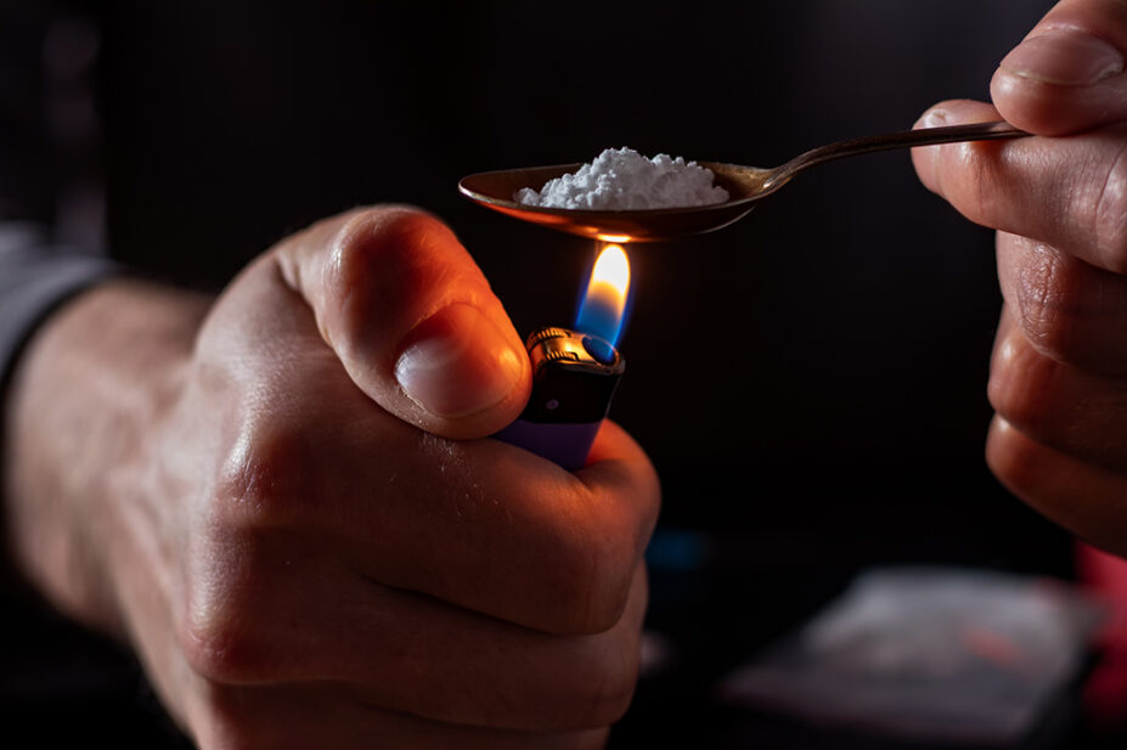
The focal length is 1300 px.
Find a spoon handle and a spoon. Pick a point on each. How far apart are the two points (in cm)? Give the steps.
Spoon handle: pixel (894, 142), depth ≈ 20.2 cm
Spoon: pixel (697, 214), depth ≈ 20.0 cm
Offset across the image ≈ 3.3 cm
Depth offset = 20.2 - 20.0 = 0.2 cm
Straight-line distance = √(offset across the image² + depth offset²) = √(3.3² + 0.2²) = 3.3 cm
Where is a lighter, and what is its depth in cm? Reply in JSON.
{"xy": [576, 371], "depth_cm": 19.6}
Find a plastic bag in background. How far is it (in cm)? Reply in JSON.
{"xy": [929, 658], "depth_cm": 32.1}
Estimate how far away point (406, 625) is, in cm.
20.3
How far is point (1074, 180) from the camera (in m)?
0.19
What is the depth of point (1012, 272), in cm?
22.4
